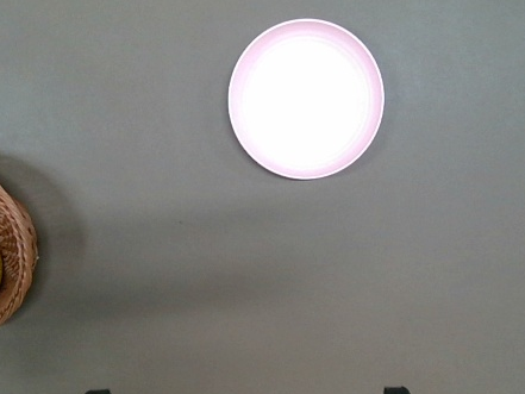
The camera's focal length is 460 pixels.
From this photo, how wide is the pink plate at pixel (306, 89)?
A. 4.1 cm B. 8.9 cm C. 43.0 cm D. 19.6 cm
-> D
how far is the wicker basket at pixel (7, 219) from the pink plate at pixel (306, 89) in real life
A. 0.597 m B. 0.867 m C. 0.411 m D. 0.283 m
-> C
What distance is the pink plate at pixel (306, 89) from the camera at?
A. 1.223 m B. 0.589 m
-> B
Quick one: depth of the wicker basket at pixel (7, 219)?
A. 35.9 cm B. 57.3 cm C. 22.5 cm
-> B
